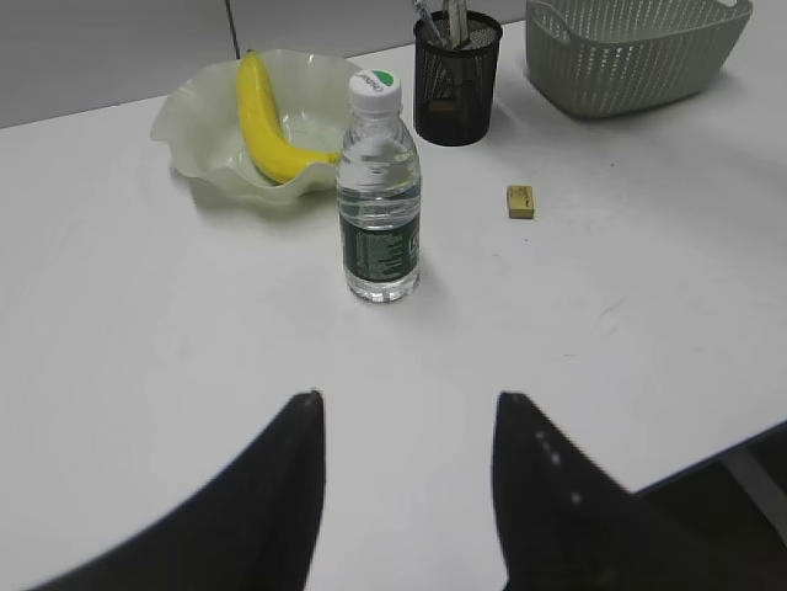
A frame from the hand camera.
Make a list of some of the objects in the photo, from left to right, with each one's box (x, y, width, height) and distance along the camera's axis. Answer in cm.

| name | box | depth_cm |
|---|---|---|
| white bowl | [151, 49, 208, 153] | 58.0 |
| yellow banana | [236, 52, 103, 130] | 53.0 |
| clear plastic water bottle | [337, 70, 84, 232] | 36.8 |
| black mesh pen holder | [413, 11, 90, 134] | 55.3 |
| small yellow block | [507, 186, 28, 33] | 52.2 |
| gray plastic basket | [526, 0, 227, 118] | 56.5 |

